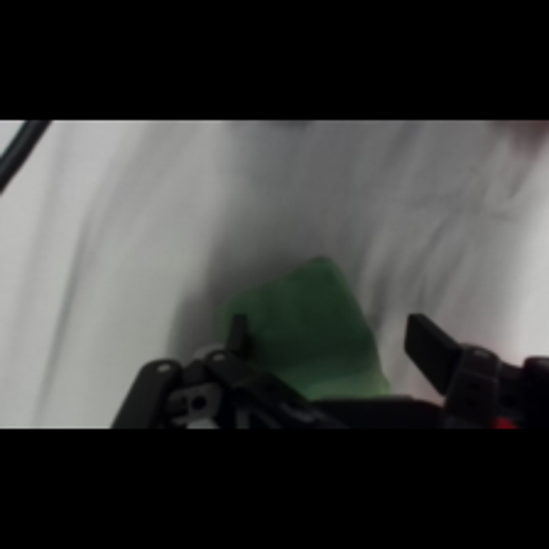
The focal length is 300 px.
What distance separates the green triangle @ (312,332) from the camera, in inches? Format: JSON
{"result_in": 5.5}
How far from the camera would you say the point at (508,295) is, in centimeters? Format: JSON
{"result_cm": 20.0}
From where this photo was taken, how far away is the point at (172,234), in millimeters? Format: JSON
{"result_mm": 173}
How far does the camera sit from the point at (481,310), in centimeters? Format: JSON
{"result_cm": 19.8}
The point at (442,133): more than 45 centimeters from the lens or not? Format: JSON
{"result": false}
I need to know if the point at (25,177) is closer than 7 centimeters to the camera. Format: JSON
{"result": false}
